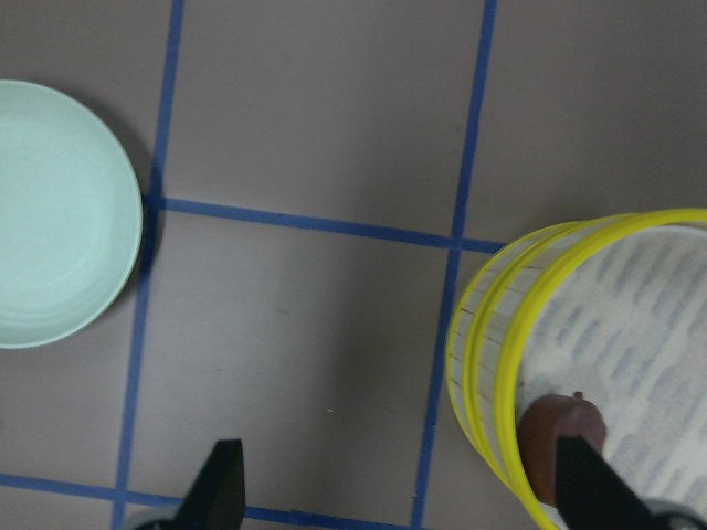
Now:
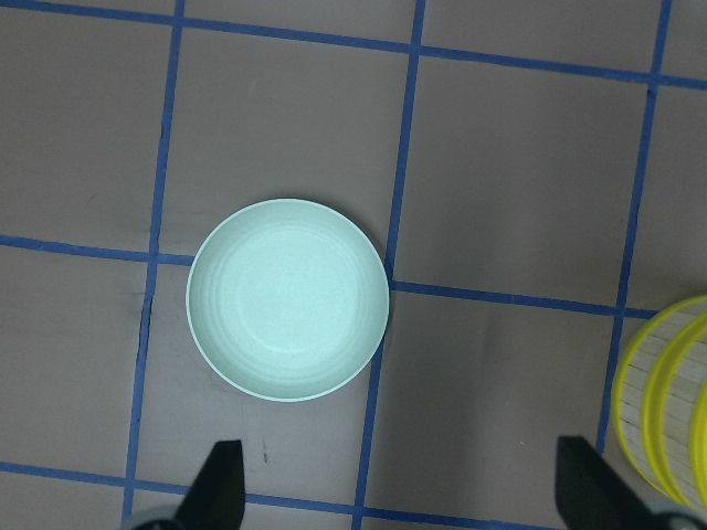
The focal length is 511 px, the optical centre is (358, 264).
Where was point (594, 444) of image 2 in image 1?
[423, 413]
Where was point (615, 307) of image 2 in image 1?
[451, 237]
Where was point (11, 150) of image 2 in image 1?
out of view
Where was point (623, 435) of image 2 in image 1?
[453, 400]
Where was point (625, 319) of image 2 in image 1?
[463, 252]
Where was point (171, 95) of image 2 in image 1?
out of view
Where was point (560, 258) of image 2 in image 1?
[380, 173]
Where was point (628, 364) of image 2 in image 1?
[460, 309]
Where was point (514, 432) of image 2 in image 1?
[320, 395]
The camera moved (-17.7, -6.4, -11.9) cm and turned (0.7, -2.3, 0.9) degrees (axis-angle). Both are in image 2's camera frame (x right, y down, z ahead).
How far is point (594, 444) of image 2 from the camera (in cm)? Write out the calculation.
Same point in image 1: (423, 413)
Lens distortion: small
Corrected for the turn = (423, 413) rotated by (-0.7, 2.3, -0.9) degrees = (447, 420)
Shift in x = 447 - 594 = -147 px
Pixels from centre = 447 - 358 = 89 px
Depth = (focal length * move right - pixels from centre * move ahead) / shift = (511 * (-17.7) - 89 * (-11.9)) / (-147) = (-9044.7 - (-1059.1)) / (-147) = -7985.6 / (-147) = 54.3 cm
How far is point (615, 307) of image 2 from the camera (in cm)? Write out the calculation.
Same point in image 1: (451, 237)
Lens distortion: small
Corrected for the turn = (451, 237) rotated by (-0.7, 2.3, -0.9) degrees = (472, 241)
Shift in x = 472 - 615 = -143 px
Pixels from centre = 472 - 358 = 114 px
Depth = (focal length * move right - pixels from centre * move ahead) / shift = (511 * (-17.7) - 114 * (-11.9)) / (-143) = (-9044.7 - (-1356.6)) / (-143) = -7688.1 / (-143) = 53.8 cm
